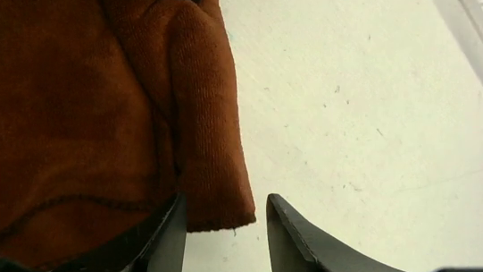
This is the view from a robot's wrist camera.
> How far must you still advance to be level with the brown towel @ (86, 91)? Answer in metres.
0.050 m
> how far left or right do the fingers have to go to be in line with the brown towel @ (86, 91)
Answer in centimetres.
left 6.7 cm
